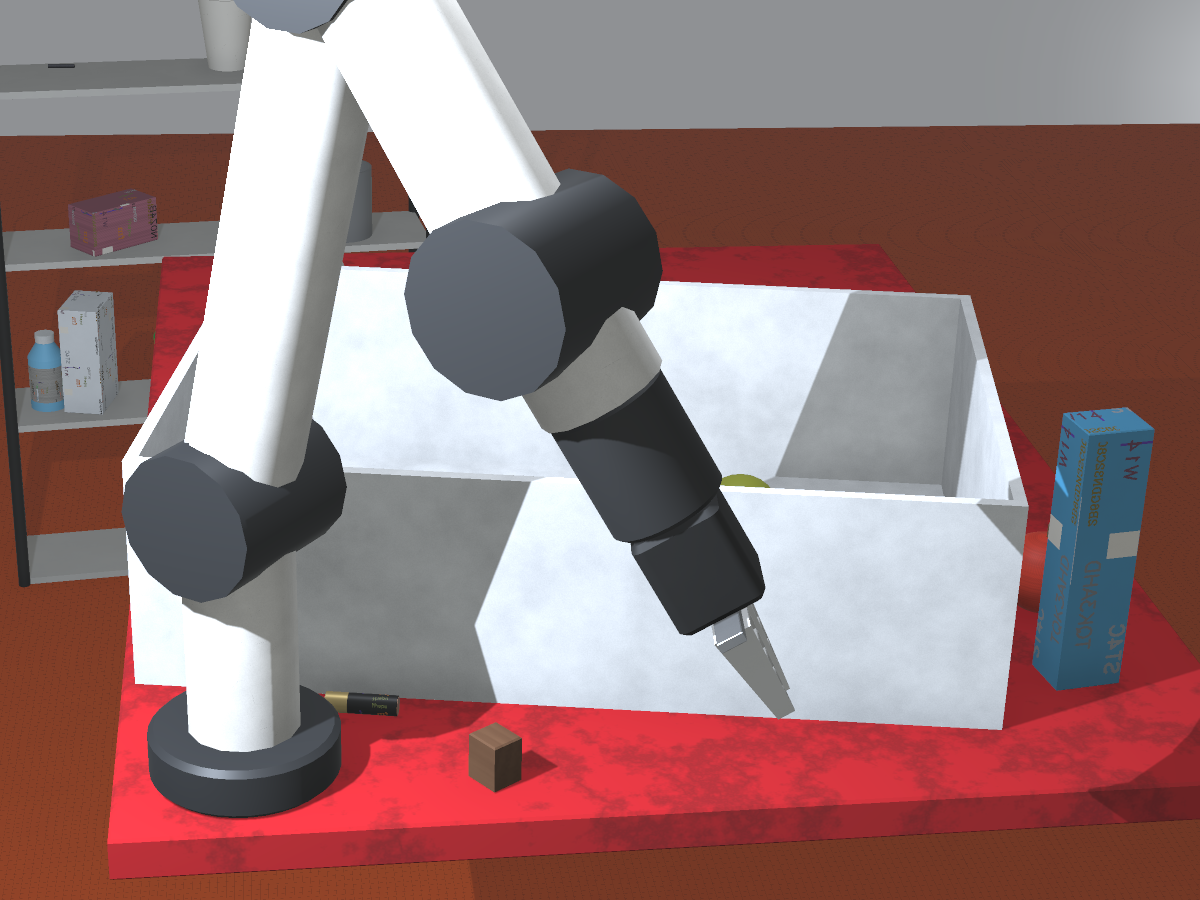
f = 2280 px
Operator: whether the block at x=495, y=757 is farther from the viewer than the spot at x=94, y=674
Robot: no
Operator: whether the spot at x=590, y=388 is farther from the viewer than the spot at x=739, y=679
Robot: no
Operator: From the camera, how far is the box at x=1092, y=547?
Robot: ~1.57 meters
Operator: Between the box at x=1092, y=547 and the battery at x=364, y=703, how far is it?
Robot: ~0.51 meters
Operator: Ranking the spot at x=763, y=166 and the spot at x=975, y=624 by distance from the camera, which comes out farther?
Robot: the spot at x=763, y=166
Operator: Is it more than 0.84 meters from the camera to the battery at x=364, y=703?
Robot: yes
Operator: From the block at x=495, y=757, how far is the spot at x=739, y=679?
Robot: ~0.19 meters
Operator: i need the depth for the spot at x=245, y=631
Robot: ~1.41 meters
